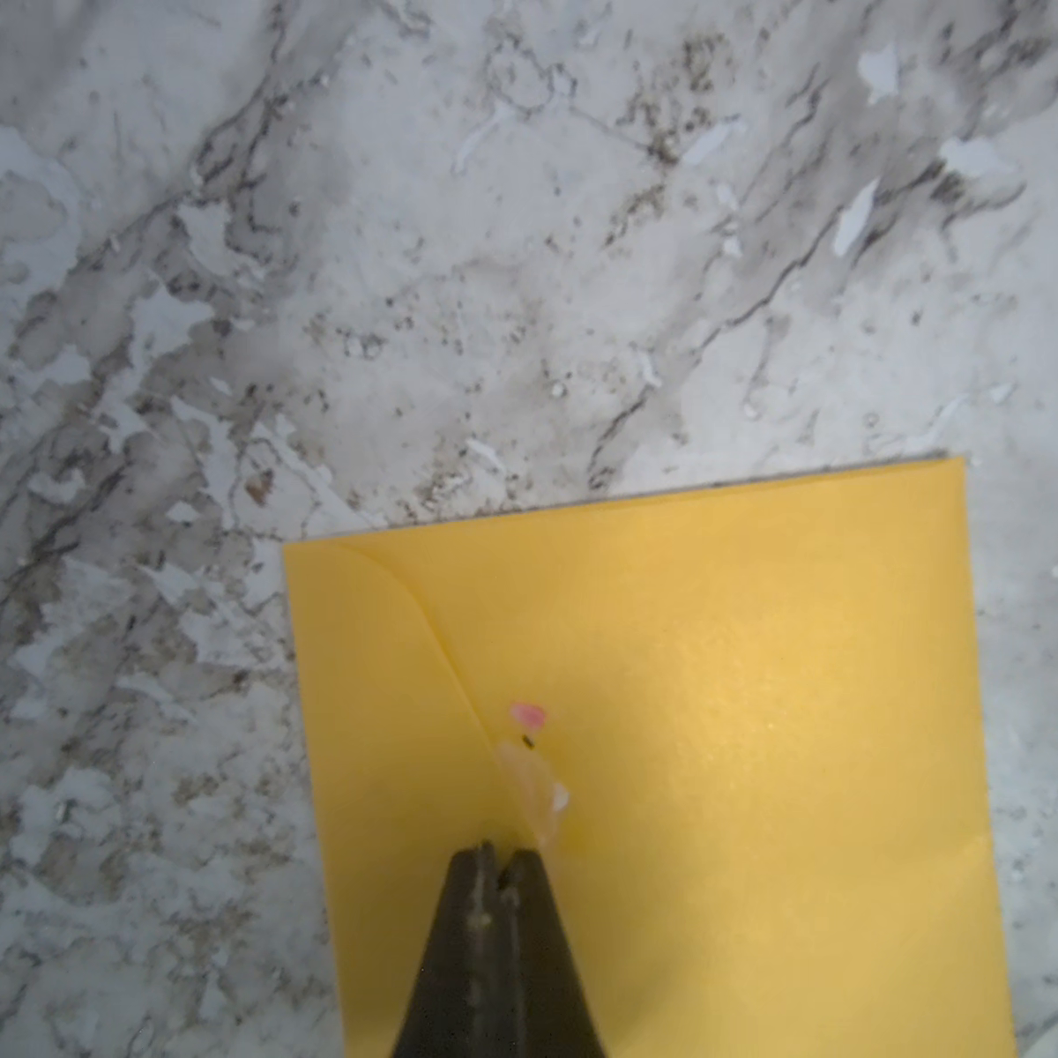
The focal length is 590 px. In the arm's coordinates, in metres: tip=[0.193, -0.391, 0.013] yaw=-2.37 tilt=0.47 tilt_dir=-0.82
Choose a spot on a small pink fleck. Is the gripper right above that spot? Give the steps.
Small pink fleck: at (527, 711)
Where the gripper would land: (484, 870)
Gap right in the picture: about 0.007 m
Gap up in the picture: about 0.026 m
Picture right, in the arm's axes = (cos(yaw), sin(yaw)) = (cos(-2.37), sin(-2.37)) = (-0.717, -0.697)
Picture up, in the arm's axes = (-sin(yaw), cos(yaw)) = (0.697, -0.717)
Move = gap right * picture right + gap up * picture up = 0.007 * (-0.717, -0.697) + 0.026 * (0.697, -0.717) = (0.013, -0.024) m
Target = tip + move = (0.193, -0.391) + (0.013, -0.024) = (0.206, -0.415) m
Distance to move = sqrt(0.013^2 + (-0.024)^2) = 0.027 m
Lined up (within 0.02 m)? 0.027 >= 0.02, so no
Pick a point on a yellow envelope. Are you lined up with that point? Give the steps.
Yellow envelope: at (730, 688)
Where the gripper would land: (484, 870)
Gap right in the picture: about 0.039 m
Gap up in the picture: about 0.029 m
Picture right, in the arm's axes = (cos(yaw), sin(yaw)) = (cos(-2.37), sin(-2.37)) = (-0.717, -0.697)
Picture up, in the arm's axes = (-sin(yaw), cos(yaw)) = (0.697, -0.717)
Move = gap right * picture right + gap up * picture up = 0.039 * (-0.717, -0.697) + 0.029 * (0.697, -0.717) = (-0.008, -0.048) m
Target = tip + move = (0.193, -0.391) + (-0.008, -0.048) = (0.185, -0.439) m
Distance to move = sqrt((-0.008)^2 + (-0.048)^2) = 0.049 m
Lined up (within 0.02 m)? 0.049 >= 0.02, so no
